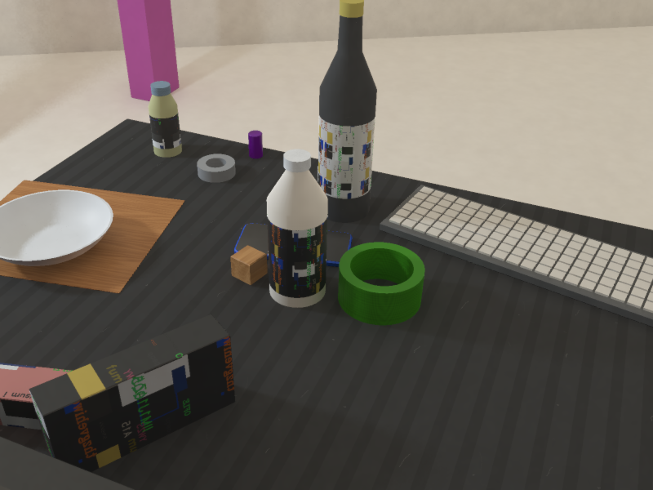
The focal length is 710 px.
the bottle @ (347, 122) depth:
36.4 inches
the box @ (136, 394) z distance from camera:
25.3 inches
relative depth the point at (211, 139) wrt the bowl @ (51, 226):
9.4 inches
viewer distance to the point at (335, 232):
38.5 inches
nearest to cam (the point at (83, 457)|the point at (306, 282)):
the point at (83, 457)
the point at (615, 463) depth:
26.7 inches
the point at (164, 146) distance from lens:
45.3 inches
